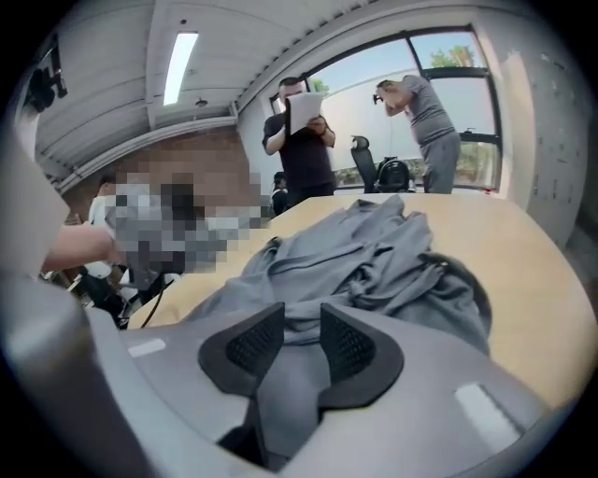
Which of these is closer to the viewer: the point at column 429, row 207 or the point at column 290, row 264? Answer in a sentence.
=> Of the point at column 429, row 207 and the point at column 290, row 264, nearest the camera position is the point at column 290, row 264.
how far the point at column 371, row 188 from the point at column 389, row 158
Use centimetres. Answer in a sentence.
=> Going straight from the point at column 371, row 188 to the point at column 389, row 158 covers 38 cm.
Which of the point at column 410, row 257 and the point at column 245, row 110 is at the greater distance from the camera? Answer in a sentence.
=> Of the point at column 410, row 257 and the point at column 245, row 110, the one sitting further away is the point at column 245, row 110.
